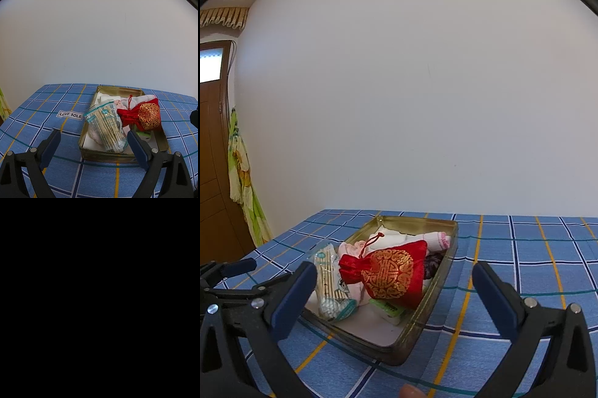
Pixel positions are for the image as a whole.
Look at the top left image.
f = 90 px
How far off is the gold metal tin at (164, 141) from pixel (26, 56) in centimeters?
76 cm
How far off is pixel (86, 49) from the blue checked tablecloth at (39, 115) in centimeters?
36 cm
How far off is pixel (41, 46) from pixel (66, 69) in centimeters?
22 cm
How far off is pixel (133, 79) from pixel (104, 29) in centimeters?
29 cm
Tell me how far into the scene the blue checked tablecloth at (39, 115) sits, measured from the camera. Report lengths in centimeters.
27 cm
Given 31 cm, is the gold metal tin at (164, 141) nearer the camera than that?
Yes
